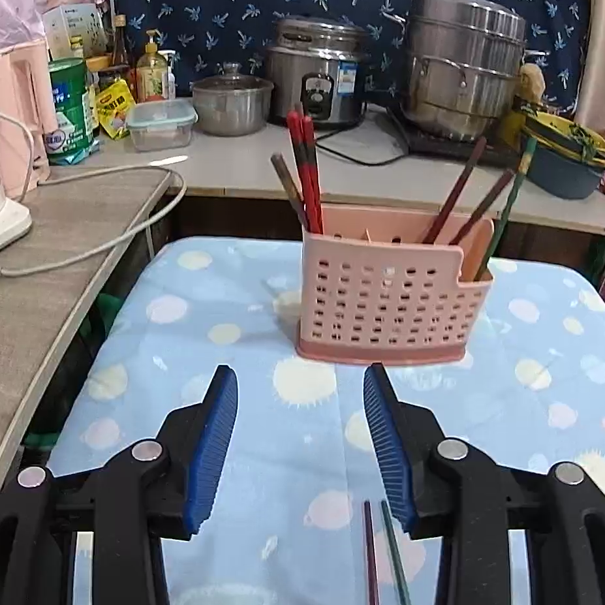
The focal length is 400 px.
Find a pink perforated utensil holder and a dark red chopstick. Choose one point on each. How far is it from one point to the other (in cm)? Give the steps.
Pink perforated utensil holder: pixel (386, 297), depth ≈ 35.4 cm
Dark red chopstick: pixel (466, 173), depth ≈ 34.7 cm
Gap across the image ≈ 13.9 cm
Depth gap = 35.4 − 34.7 = 0.7 cm
Distance = √(gap across the image² + depth gap²) = √(13.9² + 0.7²) = 13.9 cm
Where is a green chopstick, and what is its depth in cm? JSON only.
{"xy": [389, 532], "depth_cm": 25.6}
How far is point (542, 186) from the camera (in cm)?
76.7
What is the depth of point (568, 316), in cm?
46.6
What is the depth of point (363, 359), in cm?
39.9
